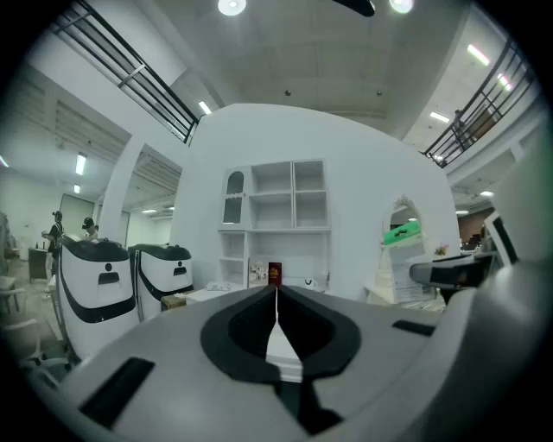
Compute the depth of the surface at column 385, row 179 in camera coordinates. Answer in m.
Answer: 1.162 m
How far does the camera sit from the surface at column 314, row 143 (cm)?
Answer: 142.7 cm
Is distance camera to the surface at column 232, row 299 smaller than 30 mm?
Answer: no
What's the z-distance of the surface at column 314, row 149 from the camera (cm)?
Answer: 140.8 cm
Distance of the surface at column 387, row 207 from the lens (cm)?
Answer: 111.2 cm
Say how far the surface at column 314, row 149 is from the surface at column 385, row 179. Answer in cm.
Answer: 89.2 cm
